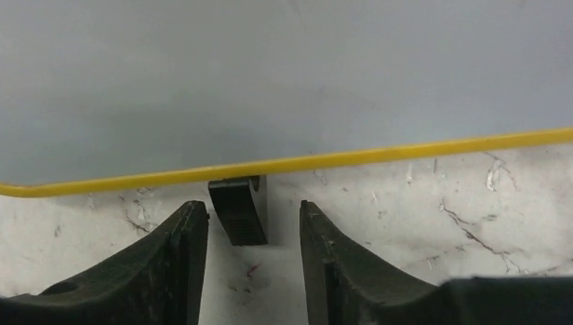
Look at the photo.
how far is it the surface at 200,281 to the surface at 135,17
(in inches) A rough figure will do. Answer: 3 in
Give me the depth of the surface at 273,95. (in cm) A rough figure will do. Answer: 11 cm
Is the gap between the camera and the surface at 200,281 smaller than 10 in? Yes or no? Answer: yes
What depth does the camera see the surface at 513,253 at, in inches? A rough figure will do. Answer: 6 in
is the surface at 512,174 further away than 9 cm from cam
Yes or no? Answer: yes
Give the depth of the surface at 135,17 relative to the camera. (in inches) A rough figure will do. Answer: 4 in
